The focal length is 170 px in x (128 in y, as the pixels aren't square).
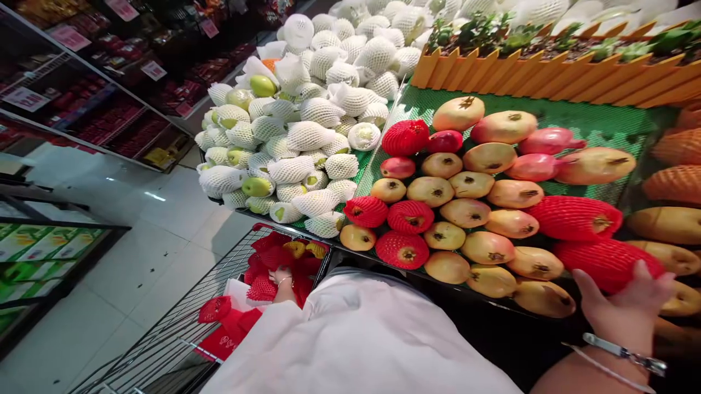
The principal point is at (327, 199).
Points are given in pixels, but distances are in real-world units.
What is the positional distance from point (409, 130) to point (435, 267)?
39.0 cm

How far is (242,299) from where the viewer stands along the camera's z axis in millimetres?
768

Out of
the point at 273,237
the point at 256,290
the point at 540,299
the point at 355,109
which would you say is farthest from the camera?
the point at 273,237

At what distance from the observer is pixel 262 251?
31.21 inches

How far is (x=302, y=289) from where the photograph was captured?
0.67m

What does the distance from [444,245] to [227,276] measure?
34.89 inches

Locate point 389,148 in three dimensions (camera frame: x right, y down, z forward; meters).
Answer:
(0.153, -0.168, 0.427)

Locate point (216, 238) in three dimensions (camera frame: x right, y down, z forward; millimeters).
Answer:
(-1111, 520, 1725)

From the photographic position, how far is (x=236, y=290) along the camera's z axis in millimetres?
775

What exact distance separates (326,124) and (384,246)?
431 mm

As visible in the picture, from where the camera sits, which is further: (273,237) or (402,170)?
(273,237)

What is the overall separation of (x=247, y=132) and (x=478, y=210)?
23.37 inches

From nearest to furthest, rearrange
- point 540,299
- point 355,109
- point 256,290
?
point 540,299 → point 355,109 → point 256,290

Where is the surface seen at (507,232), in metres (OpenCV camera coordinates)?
(0.370, 0.089, 0.354)

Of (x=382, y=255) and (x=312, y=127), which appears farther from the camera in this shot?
(x=312, y=127)

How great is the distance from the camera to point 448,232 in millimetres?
361

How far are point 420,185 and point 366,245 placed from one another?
0.21 m

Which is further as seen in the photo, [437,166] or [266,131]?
[266,131]

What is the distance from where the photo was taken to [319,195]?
0.46 metres

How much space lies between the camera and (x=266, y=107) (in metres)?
0.47

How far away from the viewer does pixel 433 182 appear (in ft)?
1.21

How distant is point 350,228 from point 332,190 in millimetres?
138

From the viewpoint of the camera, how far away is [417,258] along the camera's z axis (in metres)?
0.35
